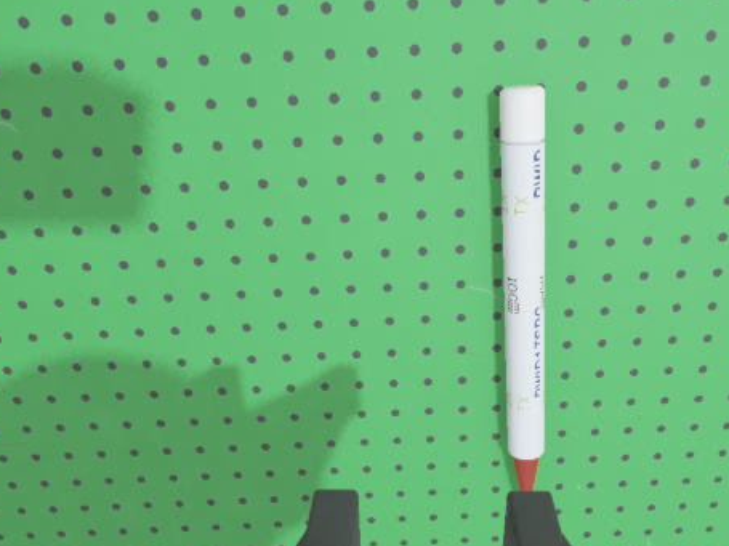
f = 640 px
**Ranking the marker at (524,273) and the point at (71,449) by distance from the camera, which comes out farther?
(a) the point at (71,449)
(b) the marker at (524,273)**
(a) the point at (71,449)

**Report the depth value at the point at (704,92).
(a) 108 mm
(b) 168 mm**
(b) 168 mm

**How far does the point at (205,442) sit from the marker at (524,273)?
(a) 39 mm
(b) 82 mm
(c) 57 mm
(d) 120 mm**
(d) 120 mm

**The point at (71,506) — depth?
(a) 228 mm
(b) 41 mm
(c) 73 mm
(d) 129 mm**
(a) 228 mm

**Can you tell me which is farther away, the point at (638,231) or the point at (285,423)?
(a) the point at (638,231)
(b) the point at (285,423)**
(b) the point at (285,423)

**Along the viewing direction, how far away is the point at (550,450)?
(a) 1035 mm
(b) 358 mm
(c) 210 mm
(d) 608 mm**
(c) 210 mm

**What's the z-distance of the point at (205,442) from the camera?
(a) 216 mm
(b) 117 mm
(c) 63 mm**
(a) 216 mm

